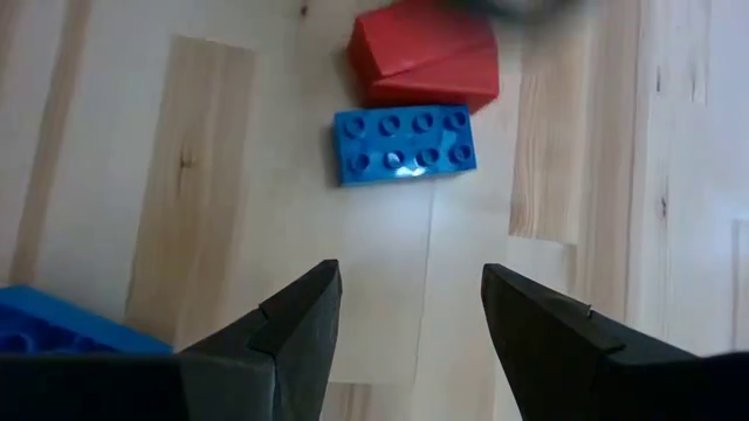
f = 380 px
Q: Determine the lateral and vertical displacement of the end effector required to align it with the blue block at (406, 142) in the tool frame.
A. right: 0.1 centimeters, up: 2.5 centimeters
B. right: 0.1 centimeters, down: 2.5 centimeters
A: A
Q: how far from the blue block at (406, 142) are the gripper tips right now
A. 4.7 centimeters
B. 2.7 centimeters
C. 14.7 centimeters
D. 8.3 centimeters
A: D
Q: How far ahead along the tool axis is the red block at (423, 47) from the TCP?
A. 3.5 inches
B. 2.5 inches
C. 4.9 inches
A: A
